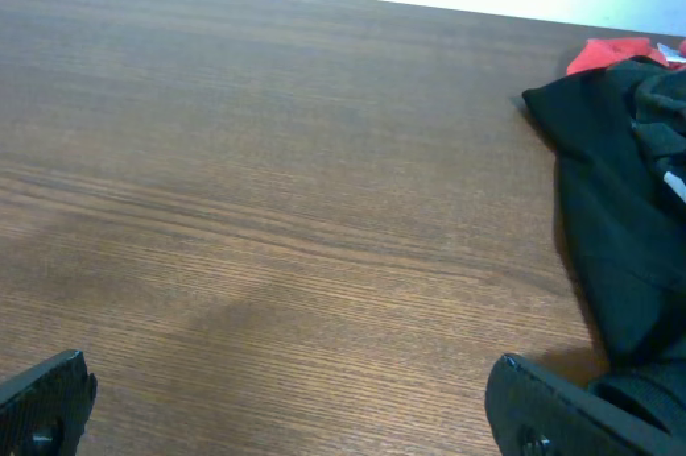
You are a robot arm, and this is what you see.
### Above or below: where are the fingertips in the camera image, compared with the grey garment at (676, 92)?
Below

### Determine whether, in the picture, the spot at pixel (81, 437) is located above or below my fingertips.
Below

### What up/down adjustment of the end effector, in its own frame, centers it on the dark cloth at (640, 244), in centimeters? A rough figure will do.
Down by 5 cm

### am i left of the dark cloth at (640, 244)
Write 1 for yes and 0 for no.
1

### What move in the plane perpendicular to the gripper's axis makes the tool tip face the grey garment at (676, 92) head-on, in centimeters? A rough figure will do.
Right by 31 cm, then up by 2 cm

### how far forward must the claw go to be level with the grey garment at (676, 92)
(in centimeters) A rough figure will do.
About 28 cm

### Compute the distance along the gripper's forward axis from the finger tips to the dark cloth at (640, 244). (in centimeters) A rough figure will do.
About 16 cm

